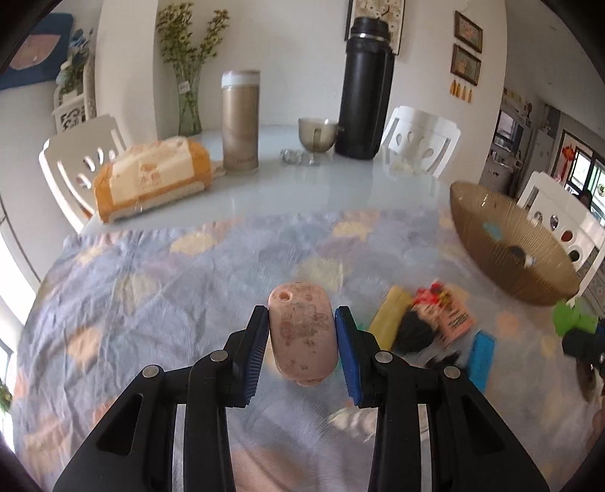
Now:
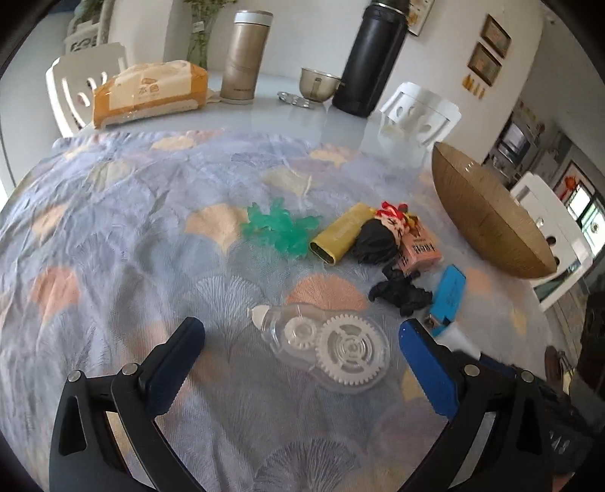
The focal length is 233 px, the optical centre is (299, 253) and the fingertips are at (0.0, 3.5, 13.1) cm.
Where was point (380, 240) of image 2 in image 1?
[422, 334]
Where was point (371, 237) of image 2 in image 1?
[413, 333]
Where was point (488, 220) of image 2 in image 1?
[513, 270]
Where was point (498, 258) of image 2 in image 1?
[526, 297]
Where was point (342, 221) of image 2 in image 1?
[382, 316]
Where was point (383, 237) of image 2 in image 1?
[424, 331]
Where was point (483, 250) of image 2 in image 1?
[510, 289]
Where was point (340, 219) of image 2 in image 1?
[380, 313]
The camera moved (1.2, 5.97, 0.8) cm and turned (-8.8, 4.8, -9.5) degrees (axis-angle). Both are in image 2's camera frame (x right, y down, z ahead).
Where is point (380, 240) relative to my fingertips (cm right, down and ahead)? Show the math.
Match in image 1: (422, 334)
Lens distortion: too large to triangulate
Depth ~ 16.2 cm
Right of the camera ~ 5.9 cm
Down from the camera ~ -0.9 cm
From the fingertips = (right, down, depth) - fingertips = (5.9, -0.9, 16.2) - (0.0, 3.5, 13.1) = (5.9, -4.4, 3.1) cm
Is that point where the fingertips would close? no
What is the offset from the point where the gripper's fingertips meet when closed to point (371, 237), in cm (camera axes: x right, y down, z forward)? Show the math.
Match in image 1: (413, 333)
Lens distortion: too large to triangulate
Depth ~ 16.4 cm
Right of the camera = (x - centre x) * depth / focal length = (371 - 299) * 16.4 / 233 = 5.1 cm
Down from the camera = (y - centre y) * depth / focal length = (237 - 253) * 16.4 / 233 = -1.1 cm
From the fingertips = (right, down, depth) - fingertips = (5.1, -1.1, 16.4) - (0.0, 3.5, 13.1) = (5.1, -4.6, 3.3) cm
Is that point where the fingertips would close? no
